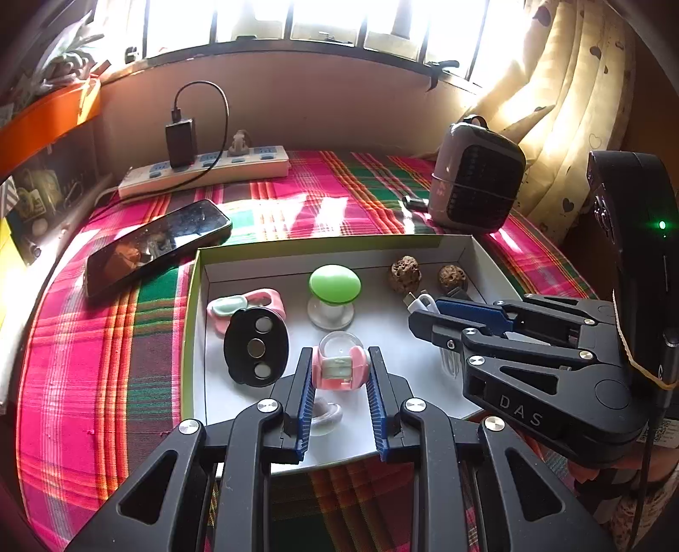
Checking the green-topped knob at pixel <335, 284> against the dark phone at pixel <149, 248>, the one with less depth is the green-topped knob.
